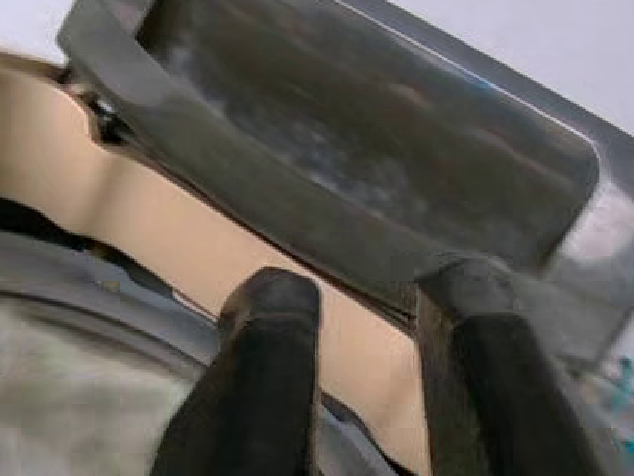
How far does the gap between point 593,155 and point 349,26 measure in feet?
0.588

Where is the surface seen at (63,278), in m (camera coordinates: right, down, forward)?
(-0.181, 0.029, 0.443)

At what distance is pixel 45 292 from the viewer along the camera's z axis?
43.0 centimetres

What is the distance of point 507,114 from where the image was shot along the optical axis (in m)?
0.394

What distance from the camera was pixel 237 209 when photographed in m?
0.427

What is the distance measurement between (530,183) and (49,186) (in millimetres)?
342

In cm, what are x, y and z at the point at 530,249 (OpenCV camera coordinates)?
(13.2, 0.7, 38.4)

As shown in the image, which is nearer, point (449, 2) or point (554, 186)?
point (554, 186)

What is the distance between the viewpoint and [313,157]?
427 mm

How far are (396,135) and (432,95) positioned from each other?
1.34 inches

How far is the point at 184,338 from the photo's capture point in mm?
439

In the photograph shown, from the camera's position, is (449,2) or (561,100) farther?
(449,2)

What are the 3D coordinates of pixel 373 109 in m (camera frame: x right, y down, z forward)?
(0.038, -0.086, 0.418)

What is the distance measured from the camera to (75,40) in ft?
1.524

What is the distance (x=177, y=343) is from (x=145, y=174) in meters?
0.122

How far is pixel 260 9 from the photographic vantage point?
1.438 ft

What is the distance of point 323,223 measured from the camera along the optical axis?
414 millimetres

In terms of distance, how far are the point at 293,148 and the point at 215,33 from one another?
0.334 ft

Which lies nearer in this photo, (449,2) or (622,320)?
(622,320)

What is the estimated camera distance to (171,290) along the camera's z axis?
46.3 centimetres

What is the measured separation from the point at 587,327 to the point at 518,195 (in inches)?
3.52
